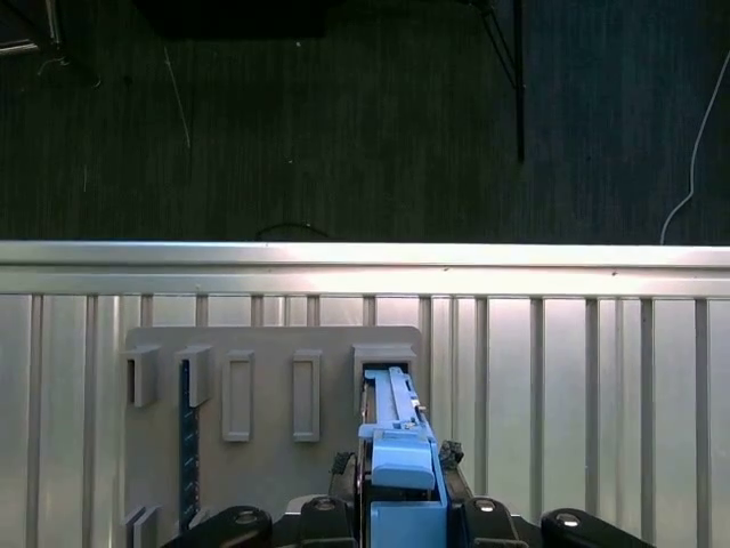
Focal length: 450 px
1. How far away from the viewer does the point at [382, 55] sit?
about 118.7 cm
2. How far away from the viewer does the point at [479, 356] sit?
about 32.0 cm
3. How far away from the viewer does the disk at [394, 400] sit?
about 20.3 cm
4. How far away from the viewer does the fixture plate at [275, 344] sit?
about 31.3 cm
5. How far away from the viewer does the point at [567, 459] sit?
about 31.7 cm
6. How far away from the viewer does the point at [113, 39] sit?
about 118.2 cm
